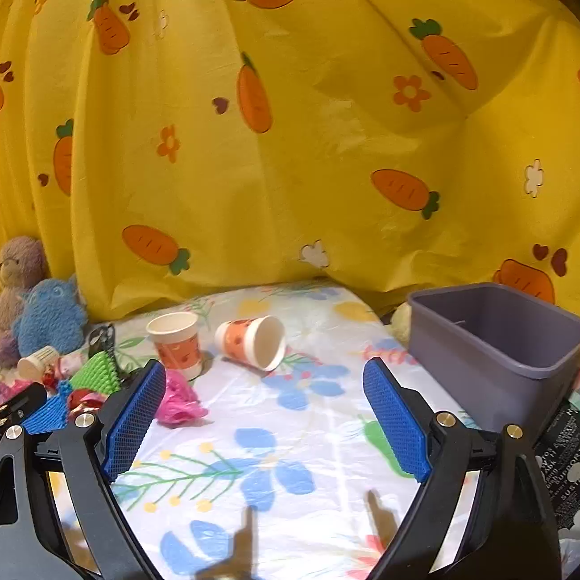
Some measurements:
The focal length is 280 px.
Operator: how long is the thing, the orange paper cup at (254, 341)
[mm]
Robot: 89 mm
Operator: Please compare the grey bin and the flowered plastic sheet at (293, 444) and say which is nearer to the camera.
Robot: the grey bin
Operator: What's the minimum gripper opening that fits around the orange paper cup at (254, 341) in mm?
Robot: 61 mm
